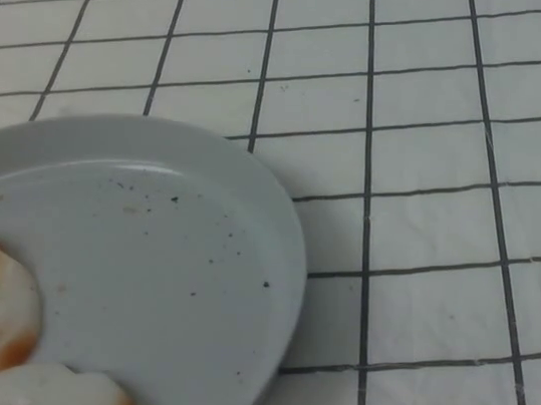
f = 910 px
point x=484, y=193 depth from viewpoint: 33.0 centimetres
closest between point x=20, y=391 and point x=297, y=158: point x=20, y=391
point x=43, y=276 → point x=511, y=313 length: 16.4 centimetres
